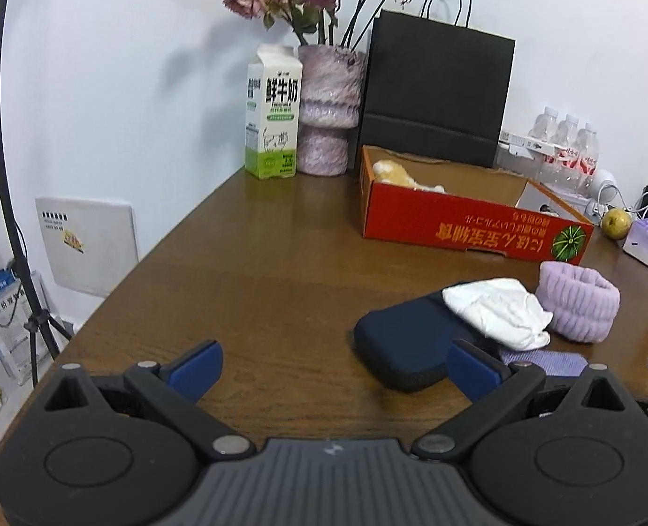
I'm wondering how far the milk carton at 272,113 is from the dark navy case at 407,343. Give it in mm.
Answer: Around 453 millimetres.
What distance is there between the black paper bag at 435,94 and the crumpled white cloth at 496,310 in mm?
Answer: Around 456 millimetres.
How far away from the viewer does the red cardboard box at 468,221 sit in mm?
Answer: Around 390 millimetres.
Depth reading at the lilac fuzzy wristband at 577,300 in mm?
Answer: Around 250 millimetres.
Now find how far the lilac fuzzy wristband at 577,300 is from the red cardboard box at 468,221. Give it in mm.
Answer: Around 172 millimetres.
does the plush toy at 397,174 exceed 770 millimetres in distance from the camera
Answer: No.
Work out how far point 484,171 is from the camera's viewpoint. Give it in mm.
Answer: Around 571 millimetres.
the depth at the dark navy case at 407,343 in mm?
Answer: Around 224 millimetres.
